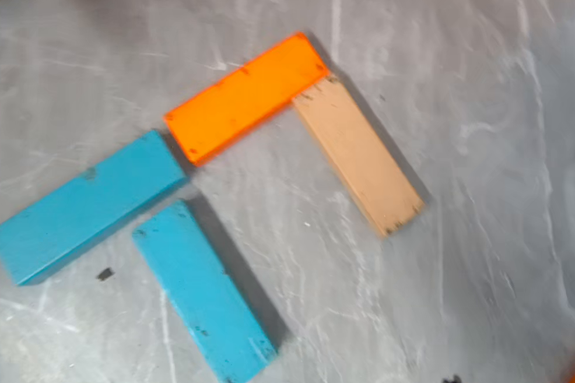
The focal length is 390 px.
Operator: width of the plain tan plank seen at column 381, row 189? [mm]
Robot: It measures about 30 millimeters.
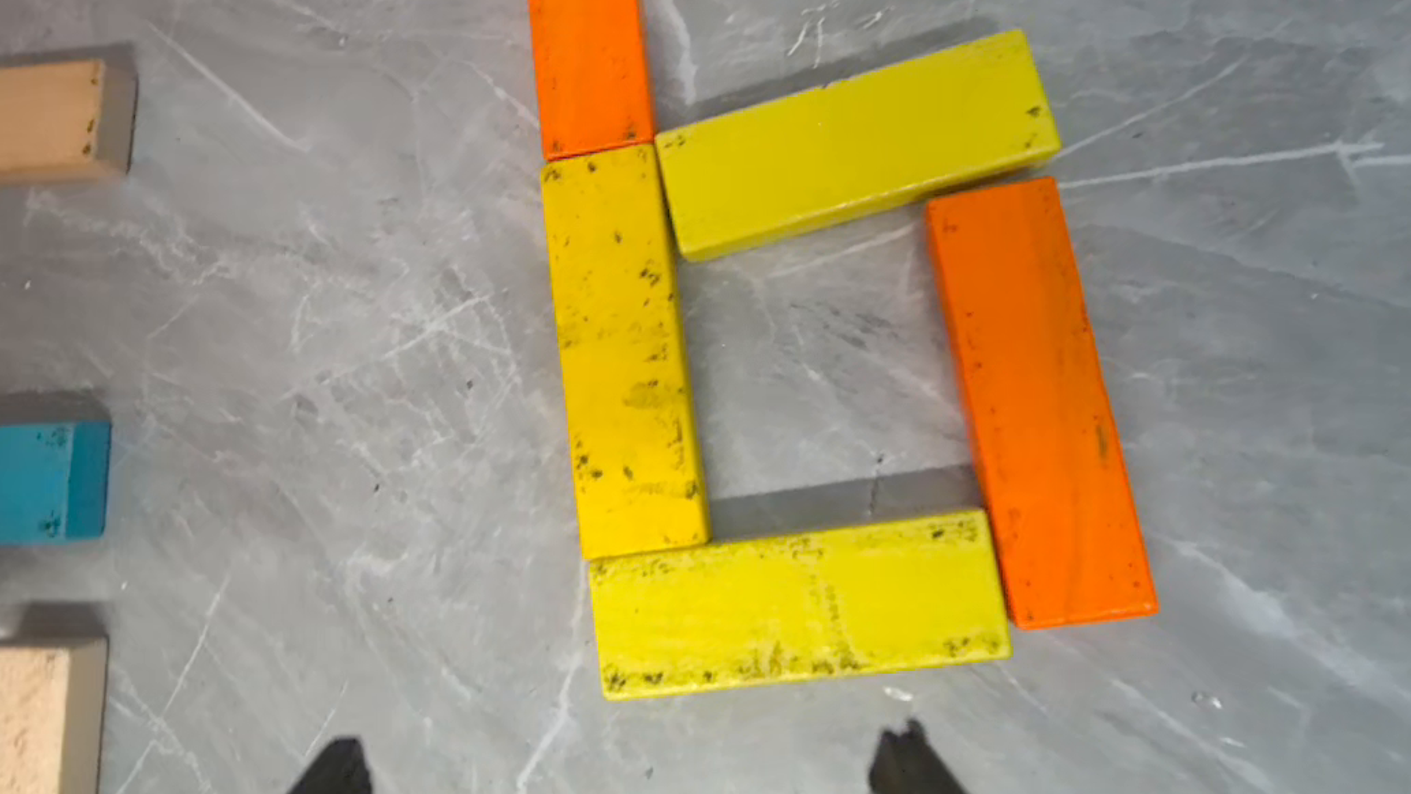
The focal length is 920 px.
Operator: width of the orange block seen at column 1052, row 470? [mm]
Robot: It measures about 29 millimeters.
